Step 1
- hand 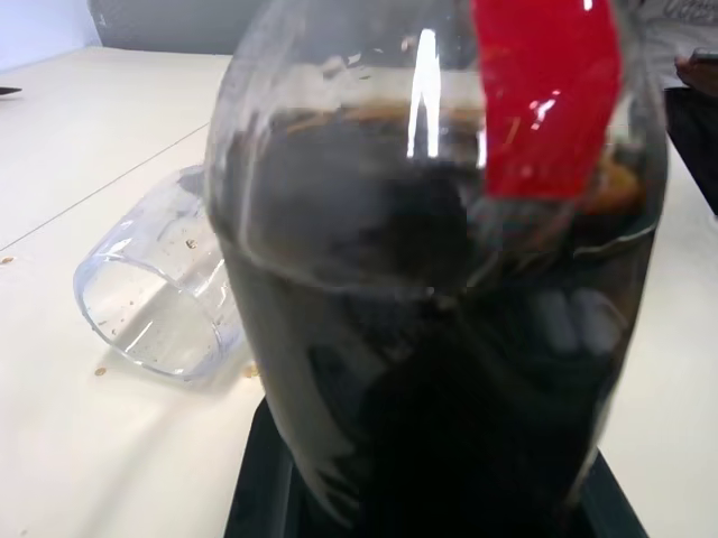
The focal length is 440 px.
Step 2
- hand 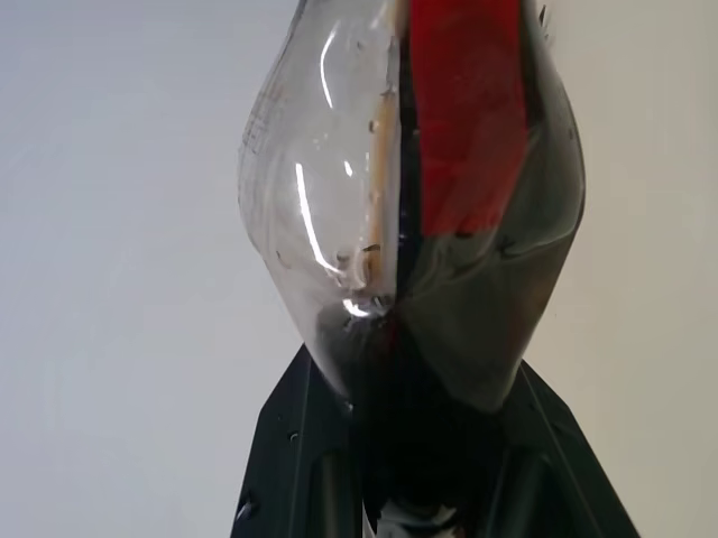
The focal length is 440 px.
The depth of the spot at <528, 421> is 6.8 cm.
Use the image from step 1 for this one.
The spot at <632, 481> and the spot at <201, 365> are 16.4 cm apart.
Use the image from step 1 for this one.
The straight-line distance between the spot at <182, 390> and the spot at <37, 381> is 6.1 cm.
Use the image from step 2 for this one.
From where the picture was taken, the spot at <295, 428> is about 6.2 cm away.
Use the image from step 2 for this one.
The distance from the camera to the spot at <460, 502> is 6.6 cm.
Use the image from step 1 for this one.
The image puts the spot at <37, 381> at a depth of 17.9 cm.
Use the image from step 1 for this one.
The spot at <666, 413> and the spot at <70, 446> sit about 21.9 cm from each other.
